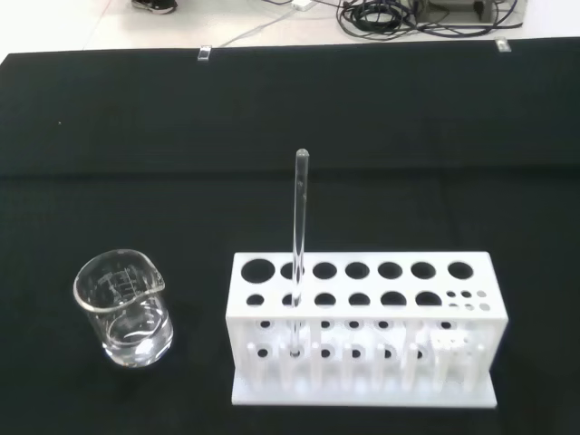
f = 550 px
[request] Tell me the distance from the camera to the surface at (204, 267). Report lengths in cm. Round it. Answer in JSON.
[reply] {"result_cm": 61}
[request] How far away does the surface at (364, 198) sit from the point where this was shot? Report lengths in cm. Round it. Answer in JSON.
[reply] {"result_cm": 68}
[request] Tell me the distance from the camera to the white test tube rack at (362, 318). Report lengths in cm. Round it. Answer in JSON.
[reply] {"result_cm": 45}
[request] Camera distance of the surface at (251, 285)? Report lengths in cm. Round it. Answer in JSON.
[reply] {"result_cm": 48}
[request] how far is it the surface at (447, 354) to the white test tube rack at (362, 318)
Report lengths in cm. Round it. Answer in JSON.
[reply] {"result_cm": 8}
